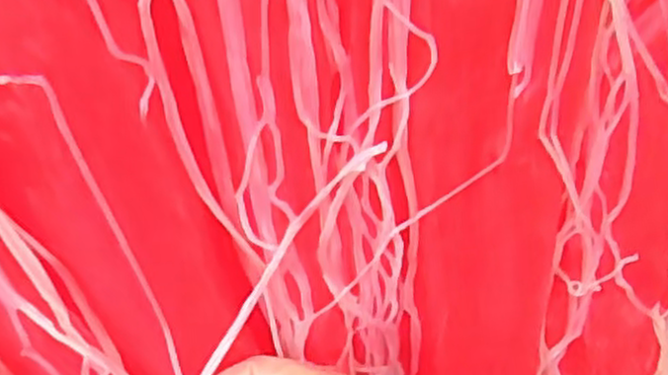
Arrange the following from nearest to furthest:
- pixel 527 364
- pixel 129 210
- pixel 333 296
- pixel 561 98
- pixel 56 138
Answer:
1. pixel 56 138
2. pixel 129 210
3. pixel 561 98
4. pixel 333 296
5. pixel 527 364

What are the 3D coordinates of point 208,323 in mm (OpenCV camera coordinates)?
(-47, 52, 297)

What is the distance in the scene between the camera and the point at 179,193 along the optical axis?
10.60 inches

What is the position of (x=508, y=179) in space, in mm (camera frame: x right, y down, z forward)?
(72, -3, 306)

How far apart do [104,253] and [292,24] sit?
9.8cm

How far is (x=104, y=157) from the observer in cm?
24.3

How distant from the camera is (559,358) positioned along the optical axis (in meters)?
0.379

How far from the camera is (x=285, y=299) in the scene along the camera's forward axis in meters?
0.317

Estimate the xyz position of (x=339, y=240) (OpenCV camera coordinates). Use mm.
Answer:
(3, 21, 306)

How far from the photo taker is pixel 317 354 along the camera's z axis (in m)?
0.333

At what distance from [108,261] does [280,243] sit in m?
0.061

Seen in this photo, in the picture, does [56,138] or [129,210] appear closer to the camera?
[56,138]

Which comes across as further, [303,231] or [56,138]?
[303,231]

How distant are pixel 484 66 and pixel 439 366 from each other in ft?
0.525

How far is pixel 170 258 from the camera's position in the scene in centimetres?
27.5

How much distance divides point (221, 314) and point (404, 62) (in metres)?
0.119

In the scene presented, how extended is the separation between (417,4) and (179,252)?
0.119 meters

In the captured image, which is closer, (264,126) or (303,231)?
(264,126)

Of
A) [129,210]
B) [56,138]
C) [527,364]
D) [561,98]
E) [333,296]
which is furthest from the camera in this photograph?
[527,364]

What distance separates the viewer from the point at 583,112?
31.3 centimetres

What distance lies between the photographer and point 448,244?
0.320 m

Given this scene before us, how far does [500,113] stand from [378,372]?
146mm

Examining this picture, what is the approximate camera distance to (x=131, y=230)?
0.260 m
